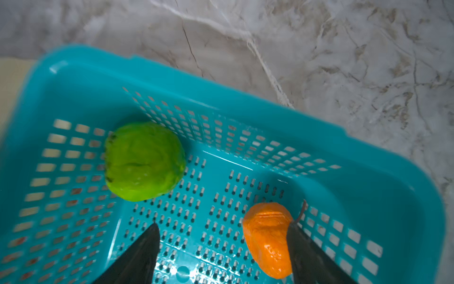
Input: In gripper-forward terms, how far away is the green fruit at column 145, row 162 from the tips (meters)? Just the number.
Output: 0.049
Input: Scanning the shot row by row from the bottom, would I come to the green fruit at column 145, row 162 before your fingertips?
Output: no
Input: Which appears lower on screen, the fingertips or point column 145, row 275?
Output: point column 145, row 275
